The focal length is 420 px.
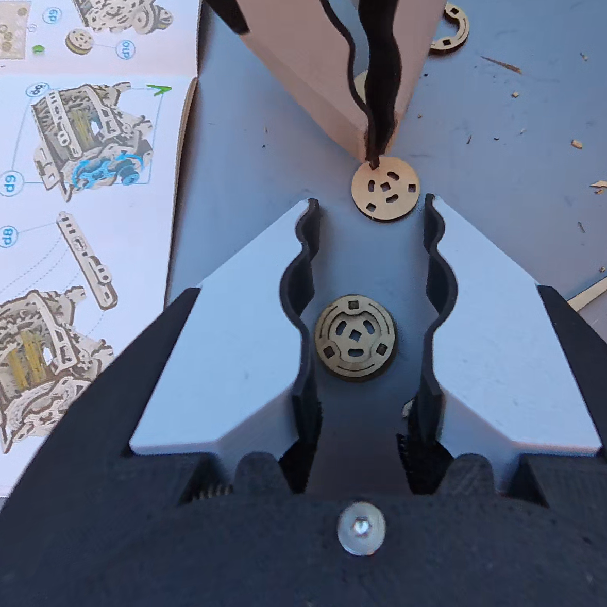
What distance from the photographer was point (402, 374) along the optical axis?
0.462ft

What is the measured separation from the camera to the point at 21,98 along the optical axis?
17.5cm

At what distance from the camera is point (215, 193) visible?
0.161 metres

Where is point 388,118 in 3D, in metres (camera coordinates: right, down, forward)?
(0.027, -0.058, 0.119)

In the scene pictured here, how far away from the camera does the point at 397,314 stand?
14.4 centimetres

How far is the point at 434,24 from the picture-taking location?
10.0 cm

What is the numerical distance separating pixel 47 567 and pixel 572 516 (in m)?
0.066

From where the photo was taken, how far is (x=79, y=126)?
16.8cm

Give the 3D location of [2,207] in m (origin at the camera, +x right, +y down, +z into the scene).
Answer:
(-0.107, -0.037, 0.170)

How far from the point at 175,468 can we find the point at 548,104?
0.171m

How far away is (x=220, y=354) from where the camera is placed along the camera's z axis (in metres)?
0.084

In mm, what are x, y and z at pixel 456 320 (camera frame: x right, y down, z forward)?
(32, 3, 82)

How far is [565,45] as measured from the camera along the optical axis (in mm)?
143

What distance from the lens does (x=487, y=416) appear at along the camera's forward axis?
6.6 centimetres
